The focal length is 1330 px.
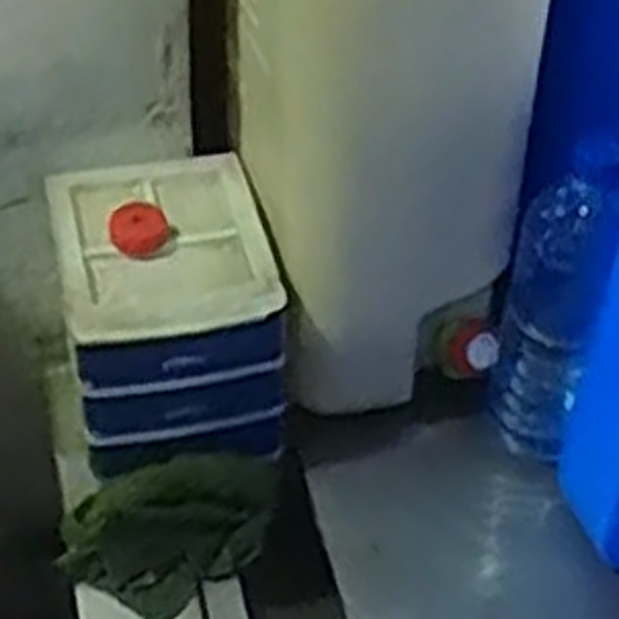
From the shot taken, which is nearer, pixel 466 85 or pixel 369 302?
pixel 466 85

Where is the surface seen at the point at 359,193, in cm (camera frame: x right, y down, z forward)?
(3.0, -7.0, 80.7)

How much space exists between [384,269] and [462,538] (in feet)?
0.641

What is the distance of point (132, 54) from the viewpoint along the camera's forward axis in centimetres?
87.0

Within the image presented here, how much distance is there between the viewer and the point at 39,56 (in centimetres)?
86.3

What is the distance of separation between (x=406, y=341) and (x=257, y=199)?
0.454 ft

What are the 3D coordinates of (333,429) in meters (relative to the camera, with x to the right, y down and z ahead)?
(0.016, 0.084, 0.926)

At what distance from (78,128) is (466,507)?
14.72 inches

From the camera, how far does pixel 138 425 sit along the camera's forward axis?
2.849 feet

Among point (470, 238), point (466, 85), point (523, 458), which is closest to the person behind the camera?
point (466, 85)

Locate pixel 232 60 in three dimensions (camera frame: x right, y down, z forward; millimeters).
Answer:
(-50, -161, 864)

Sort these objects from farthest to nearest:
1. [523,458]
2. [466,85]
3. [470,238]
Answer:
[523,458] → [470,238] → [466,85]

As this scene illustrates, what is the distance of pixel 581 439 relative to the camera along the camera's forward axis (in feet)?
2.780

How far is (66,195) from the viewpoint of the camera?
90.5cm

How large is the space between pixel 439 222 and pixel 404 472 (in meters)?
0.196

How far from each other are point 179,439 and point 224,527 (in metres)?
0.067

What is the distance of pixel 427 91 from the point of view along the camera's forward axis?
29.94 inches

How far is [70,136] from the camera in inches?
36.10

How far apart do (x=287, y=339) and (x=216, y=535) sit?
0.447 feet

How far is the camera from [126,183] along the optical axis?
90.9cm

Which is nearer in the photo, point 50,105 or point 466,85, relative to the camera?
point 466,85

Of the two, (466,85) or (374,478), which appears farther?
(374,478)

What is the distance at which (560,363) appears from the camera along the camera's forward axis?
34.11 inches
